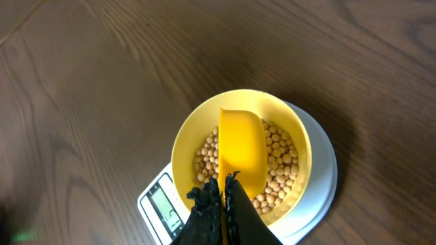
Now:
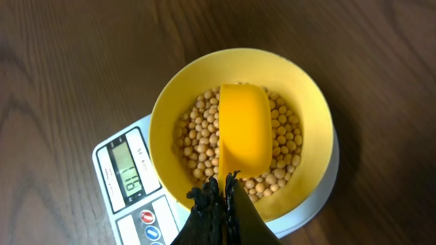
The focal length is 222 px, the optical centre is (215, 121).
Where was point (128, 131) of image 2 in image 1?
[160, 178]
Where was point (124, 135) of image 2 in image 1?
[157, 182]
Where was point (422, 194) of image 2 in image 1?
[427, 162]
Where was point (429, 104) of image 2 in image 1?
[406, 79]
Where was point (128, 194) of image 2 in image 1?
[172, 230]
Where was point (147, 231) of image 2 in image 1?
out of view
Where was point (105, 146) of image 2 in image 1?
[146, 195]
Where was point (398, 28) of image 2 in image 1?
[357, 23]
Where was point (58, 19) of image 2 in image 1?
[88, 105]
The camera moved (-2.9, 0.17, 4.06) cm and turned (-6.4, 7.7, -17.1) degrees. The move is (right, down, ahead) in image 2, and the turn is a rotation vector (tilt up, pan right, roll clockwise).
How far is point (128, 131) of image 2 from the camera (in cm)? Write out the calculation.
Same point in image 1: (160, 178)
Lens distortion: small
Without the rotation = (160, 178) rotated by (6.4, -7.7, 17.1) degrees = (117, 131)
Disparity in x = 117 − 128 = -11 px
Pixels from centre = 117 − 215 = -98 px
Depth = (focal length × move right − pixels from centre × move ahead) ÷ disparity = (222 × (-2.9) − (-98) × 4.06) ÷ (-11) = (-643.8 − (-397.88)) ÷ (-11) = -245.92 ÷ (-11) = 22.4 cm
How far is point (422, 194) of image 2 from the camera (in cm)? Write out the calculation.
Same point in image 1: (427, 162)
Lens distortion: small
Without the rotation = (427, 162) rotated by (6.4, -7.7, 17.1) degrees = (358, 183)
Disparity in x = 358 − 422 = -64 px
Pixels from centre = 358 − 215 = 143 px
Depth = (focal length × move right − pixels from centre × move ahead) ÷ disparity = (222 × (-2.9) − 143 × 4.06) ÷ (-64) = (-643.8 − 580.58) ÷ (-64) = -1224.38 ÷ (-64) = 19.1 cm
